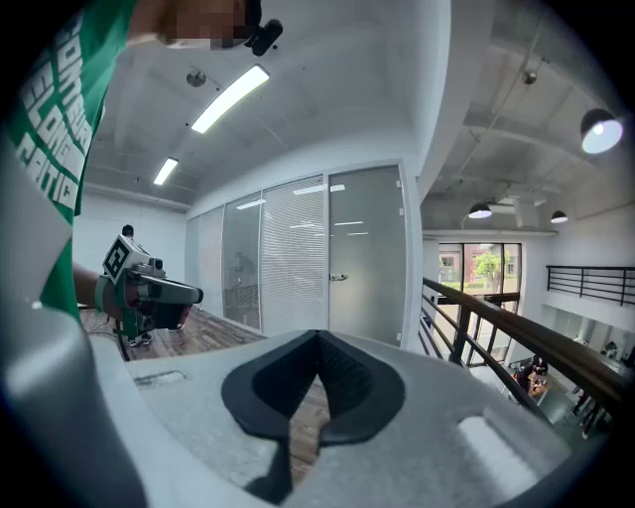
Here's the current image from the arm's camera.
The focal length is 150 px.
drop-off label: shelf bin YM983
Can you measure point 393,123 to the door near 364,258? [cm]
The straight-line distance between point 393,123 and the door near 364,258 is 175 cm.

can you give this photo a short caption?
upstairs walkway beside frosted glass rooms

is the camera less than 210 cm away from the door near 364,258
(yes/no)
Yes.

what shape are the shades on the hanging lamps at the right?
they're rounded, like domes.

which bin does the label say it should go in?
YM983

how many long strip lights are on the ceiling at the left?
two strip lights

